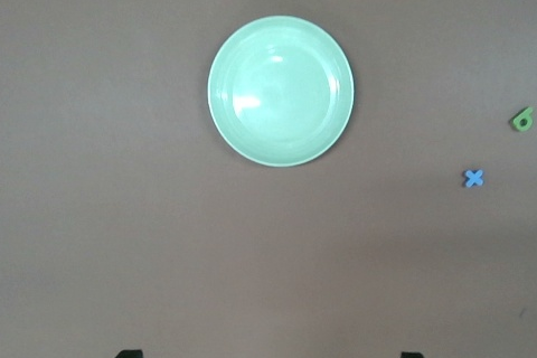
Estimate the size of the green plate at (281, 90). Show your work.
Real span: about 20.1 cm
Edges: (280, 16), (280, 166)
Apparent span = 166 - 16 = 150 px
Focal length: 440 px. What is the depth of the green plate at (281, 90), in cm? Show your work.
Distance = focal length * real span / apparent span = 440 * 20.1 / 150 = 59.0 cm
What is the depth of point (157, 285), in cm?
66.5
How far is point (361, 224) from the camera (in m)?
0.648
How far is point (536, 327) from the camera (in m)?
0.677
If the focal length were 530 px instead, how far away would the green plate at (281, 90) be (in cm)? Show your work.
Distance = focal length * real span / apparent span = 530 * 20.1 / 150 = 71.0 cm
